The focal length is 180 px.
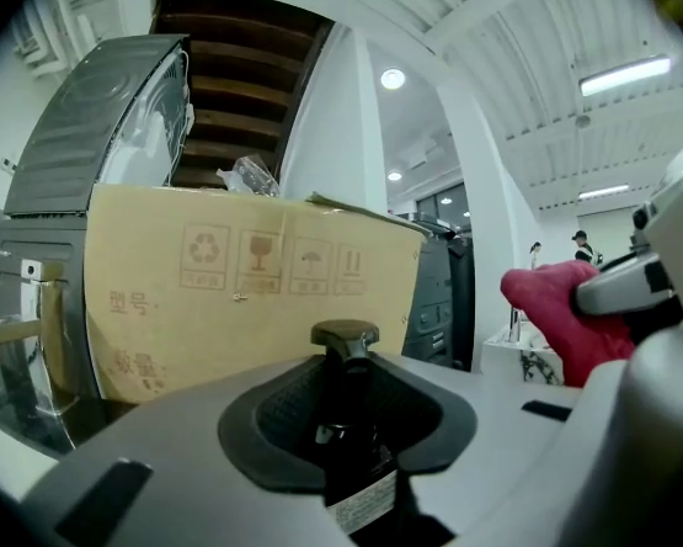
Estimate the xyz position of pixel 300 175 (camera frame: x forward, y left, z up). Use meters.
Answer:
(1.291, 0.311, 0.744)

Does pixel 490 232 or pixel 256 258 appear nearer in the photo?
pixel 256 258

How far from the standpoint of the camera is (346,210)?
24.1cm

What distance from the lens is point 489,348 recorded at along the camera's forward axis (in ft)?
1.651

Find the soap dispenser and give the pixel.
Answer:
(350, 413)

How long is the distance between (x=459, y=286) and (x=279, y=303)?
1.266m

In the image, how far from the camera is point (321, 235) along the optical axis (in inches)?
8.98

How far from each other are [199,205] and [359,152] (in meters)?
0.623

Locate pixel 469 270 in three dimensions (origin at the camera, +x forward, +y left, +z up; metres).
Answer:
(1.150, -0.898, 0.015)

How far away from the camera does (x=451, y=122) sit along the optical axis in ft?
3.417

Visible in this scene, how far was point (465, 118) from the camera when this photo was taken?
937 mm

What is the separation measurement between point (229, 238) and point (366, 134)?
2.218 feet

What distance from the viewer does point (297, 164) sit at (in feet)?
4.641

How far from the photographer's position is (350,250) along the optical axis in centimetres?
25.1

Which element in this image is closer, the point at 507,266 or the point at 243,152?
the point at 507,266

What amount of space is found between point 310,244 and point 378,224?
4.46 inches

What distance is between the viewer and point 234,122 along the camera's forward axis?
1.119 meters

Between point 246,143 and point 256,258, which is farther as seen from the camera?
point 246,143
